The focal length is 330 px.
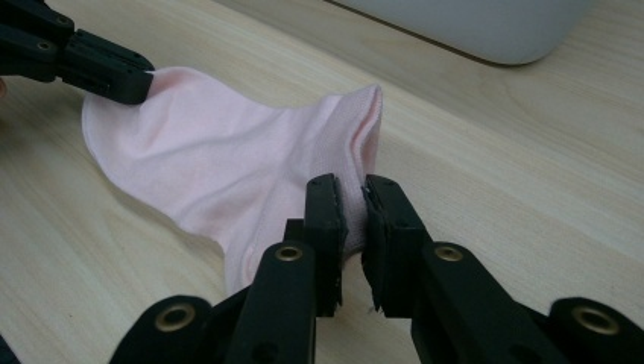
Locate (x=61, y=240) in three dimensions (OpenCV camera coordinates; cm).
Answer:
(-13.4, 3.0, 16.9)

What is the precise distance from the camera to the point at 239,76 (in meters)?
0.211

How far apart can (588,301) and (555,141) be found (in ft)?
0.457

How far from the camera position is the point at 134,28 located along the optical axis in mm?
245

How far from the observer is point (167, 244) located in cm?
16.3

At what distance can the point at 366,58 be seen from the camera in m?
0.207

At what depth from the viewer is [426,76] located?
19.6 centimetres

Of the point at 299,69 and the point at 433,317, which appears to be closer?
the point at 433,317

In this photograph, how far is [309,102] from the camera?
195mm

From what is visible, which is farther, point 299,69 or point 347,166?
point 299,69

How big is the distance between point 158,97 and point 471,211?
18.0 cm

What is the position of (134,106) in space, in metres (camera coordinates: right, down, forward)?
(-0.108, -0.043, 0.189)

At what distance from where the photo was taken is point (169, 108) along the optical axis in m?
0.189

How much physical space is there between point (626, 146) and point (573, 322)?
0.161 meters

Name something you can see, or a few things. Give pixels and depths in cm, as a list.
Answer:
- fabric (251, 166): 17.1 cm

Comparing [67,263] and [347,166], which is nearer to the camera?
[347,166]

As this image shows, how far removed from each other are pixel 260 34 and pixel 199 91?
0.217ft

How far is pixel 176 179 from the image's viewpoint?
17.2 cm
